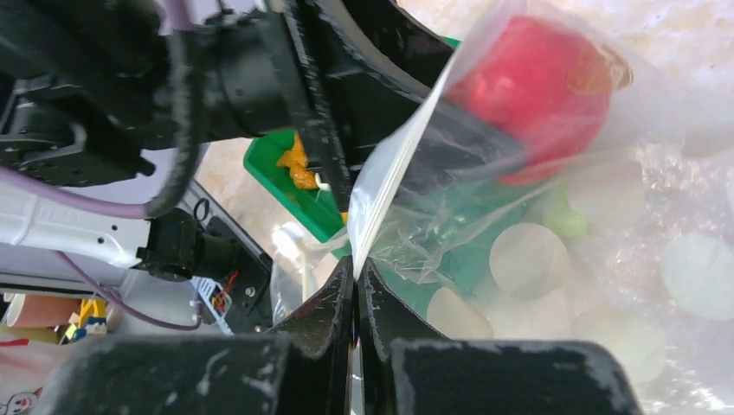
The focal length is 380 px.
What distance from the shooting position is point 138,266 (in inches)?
17.84

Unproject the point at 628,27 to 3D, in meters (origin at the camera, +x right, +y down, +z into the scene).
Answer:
(0.234, -0.164, 0.331)

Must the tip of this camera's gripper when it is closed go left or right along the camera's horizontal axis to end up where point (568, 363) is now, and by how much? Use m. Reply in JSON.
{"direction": "right", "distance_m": 0.021}

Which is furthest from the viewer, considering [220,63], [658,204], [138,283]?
[138,283]

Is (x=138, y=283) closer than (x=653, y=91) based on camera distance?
No

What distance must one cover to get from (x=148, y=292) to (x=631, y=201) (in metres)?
0.760

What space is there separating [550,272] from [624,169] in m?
0.104

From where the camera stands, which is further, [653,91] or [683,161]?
[653,91]

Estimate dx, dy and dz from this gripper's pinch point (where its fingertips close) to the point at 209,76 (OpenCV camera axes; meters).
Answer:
(-0.070, -0.083, 0.024)

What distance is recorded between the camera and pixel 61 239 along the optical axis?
1.287 feet

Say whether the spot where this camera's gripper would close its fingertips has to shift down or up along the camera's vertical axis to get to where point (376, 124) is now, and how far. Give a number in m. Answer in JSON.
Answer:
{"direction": "up", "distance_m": 0.057}

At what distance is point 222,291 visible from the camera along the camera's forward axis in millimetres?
564

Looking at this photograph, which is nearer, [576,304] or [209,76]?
[209,76]

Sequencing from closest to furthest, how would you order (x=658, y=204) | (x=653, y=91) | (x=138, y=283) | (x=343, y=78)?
(x=343, y=78)
(x=658, y=204)
(x=653, y=91)
(x=138, y=283)

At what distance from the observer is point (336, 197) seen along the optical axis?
0.548 ft

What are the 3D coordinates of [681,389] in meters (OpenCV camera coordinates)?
(0.207, 0.118, 0.243)

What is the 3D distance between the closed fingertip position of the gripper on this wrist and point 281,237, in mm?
383

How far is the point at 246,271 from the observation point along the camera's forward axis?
21.43 inches

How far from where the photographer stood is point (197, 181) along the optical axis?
722 mm

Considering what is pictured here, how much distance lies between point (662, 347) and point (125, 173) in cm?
36.5

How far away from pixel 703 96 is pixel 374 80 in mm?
296

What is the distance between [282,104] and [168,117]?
60 millimetres

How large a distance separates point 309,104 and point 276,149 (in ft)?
1.362

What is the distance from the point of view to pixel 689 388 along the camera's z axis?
0.792 feet

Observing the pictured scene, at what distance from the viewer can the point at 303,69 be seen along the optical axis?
0.139 meters

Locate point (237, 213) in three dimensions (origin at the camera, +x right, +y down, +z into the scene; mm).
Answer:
(-212, 6, 611)

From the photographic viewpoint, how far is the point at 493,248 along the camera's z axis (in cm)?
30.1
